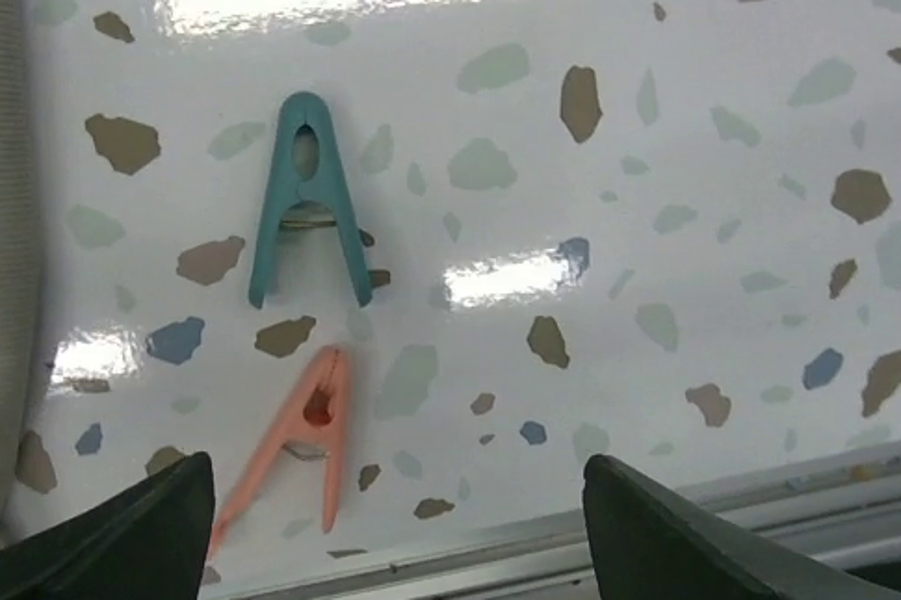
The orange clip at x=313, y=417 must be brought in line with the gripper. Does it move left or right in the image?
Right.
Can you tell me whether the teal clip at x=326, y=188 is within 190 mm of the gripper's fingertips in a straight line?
Yep.
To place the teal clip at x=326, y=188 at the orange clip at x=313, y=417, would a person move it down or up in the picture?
Down.
